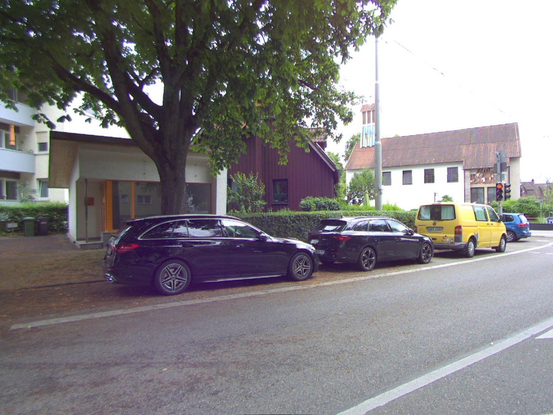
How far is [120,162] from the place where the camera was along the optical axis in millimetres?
13294

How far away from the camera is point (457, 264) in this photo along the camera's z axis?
9.77m

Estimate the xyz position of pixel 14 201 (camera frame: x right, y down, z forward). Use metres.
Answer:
(-15.09, -0.36, 19.75)

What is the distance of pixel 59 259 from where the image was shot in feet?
29.7

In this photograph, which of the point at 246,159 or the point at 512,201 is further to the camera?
the point at 512,201

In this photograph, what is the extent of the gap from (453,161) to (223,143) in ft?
161

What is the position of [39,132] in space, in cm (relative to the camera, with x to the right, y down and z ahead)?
(-1450, -440, 2100)

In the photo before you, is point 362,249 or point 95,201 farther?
point 95,201

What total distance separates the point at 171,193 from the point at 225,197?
26.7 feet

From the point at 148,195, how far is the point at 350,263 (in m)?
12.6

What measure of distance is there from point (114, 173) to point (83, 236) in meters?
2.50

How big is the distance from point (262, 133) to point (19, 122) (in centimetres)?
1819

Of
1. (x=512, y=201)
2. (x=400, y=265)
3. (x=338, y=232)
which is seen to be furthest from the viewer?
(x=512, y=201)

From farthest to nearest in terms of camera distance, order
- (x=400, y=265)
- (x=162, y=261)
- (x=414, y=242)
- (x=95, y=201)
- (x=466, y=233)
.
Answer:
(x=95, y=201) > (x=466, y=233) > (x=414, y=242) > (x=400, y=265) > (x=162, y=261)

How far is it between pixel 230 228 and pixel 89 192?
8826 millimetres

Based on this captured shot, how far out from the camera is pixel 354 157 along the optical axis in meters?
60.2

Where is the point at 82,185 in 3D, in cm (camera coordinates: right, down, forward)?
(-791, -84, 1394)

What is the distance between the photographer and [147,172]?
1386cm

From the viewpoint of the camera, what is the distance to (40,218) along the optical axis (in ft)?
57.2

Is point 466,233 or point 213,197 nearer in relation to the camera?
point 466,233

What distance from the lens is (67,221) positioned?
56.6 ft

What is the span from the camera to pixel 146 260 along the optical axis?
5970 millimetres

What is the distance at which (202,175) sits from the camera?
15.2 metres
